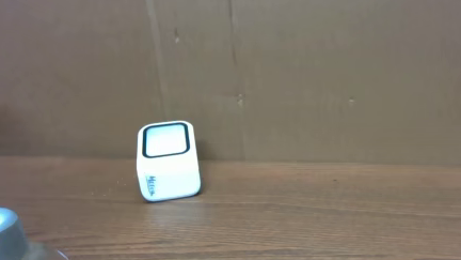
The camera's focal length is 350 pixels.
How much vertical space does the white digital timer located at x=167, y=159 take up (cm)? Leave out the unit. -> 8.7
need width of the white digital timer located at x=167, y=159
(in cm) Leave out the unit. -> 8.7
